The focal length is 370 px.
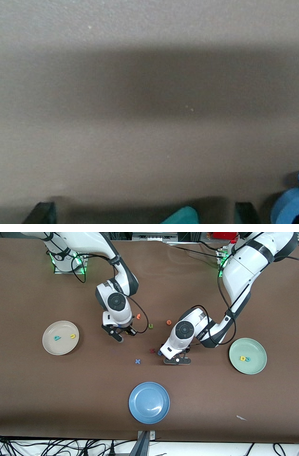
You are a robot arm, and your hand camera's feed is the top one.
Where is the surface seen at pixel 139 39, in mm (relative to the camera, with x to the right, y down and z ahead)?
(-4, -29, 145)

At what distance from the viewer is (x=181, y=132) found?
154mm

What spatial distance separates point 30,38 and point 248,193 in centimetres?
11.1

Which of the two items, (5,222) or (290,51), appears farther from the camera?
(5,222)

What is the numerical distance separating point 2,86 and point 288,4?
0.120 meters

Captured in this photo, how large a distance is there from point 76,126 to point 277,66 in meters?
0.086

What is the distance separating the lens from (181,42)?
14.5cm

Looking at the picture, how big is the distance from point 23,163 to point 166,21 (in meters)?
0.084

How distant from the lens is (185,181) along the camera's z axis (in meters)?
0.159

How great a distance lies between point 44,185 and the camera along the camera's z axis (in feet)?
0.530

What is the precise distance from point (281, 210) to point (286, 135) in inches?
1.22

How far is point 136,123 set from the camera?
0.154 m

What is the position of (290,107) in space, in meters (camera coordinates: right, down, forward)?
(0.058, -0.002, 0.150)

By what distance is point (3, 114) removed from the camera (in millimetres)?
154

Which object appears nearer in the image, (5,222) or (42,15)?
(42,15)

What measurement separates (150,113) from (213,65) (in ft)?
0.106

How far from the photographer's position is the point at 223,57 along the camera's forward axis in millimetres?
146

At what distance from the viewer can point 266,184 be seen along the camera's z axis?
159 millimetres

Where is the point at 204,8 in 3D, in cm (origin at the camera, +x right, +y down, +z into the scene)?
(2.2, -4.1, 14.1)

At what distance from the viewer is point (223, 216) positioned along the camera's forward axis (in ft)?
0.534
